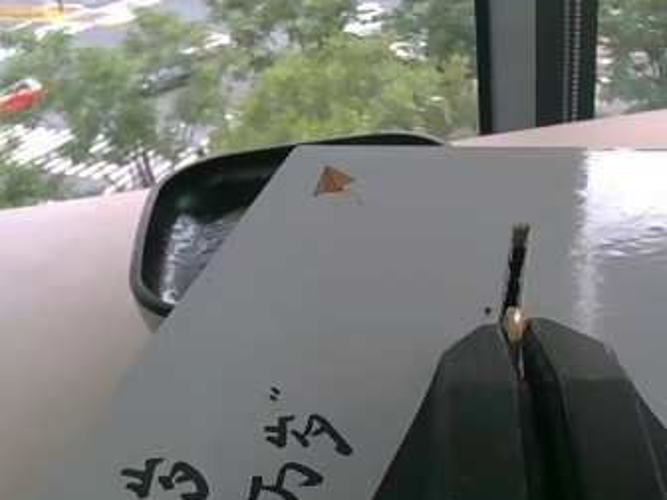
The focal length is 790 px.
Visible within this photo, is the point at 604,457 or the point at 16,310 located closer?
the point at 604,457

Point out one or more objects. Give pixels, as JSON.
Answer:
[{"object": "gold coin", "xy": [515, 330]}]

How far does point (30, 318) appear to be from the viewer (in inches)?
15.13

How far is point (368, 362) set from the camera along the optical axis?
12.3 cm

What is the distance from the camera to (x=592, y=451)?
0.064 m

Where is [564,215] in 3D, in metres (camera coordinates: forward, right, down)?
(0.154, 0.047, -0.007)

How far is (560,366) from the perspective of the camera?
7.8cm

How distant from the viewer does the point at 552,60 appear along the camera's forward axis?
0.699 metres

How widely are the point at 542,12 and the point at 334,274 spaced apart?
0.604 meters

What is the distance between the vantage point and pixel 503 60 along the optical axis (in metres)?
0.762

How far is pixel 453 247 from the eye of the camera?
15.0cm

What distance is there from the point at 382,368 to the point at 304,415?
16mm

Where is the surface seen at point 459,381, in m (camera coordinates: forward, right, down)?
(0.080, 0.013, 0.014)

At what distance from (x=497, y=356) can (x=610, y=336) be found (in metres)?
0.040

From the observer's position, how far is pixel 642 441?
0.066m

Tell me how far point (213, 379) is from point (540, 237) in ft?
0.224

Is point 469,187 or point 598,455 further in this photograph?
point 469,187

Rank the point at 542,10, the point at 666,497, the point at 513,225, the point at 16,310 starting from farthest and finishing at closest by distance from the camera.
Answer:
the point at 542,10 > the point at 16,310 > the point at 513,225 > the point at 666,497
